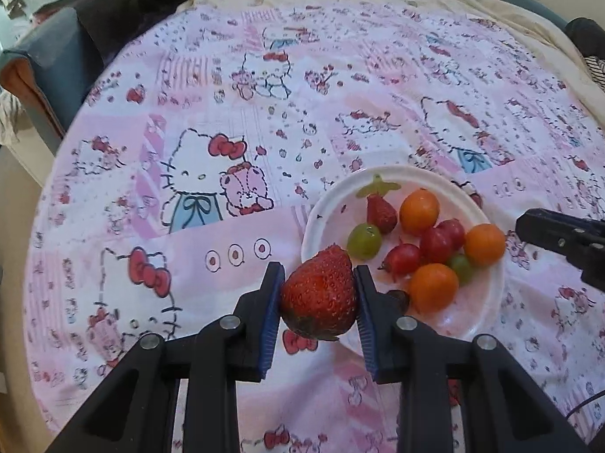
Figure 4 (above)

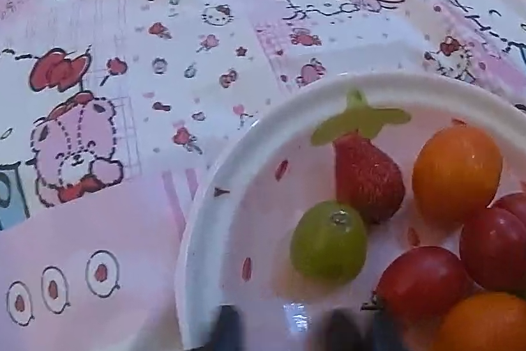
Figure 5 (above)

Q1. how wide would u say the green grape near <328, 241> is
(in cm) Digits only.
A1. 2.8

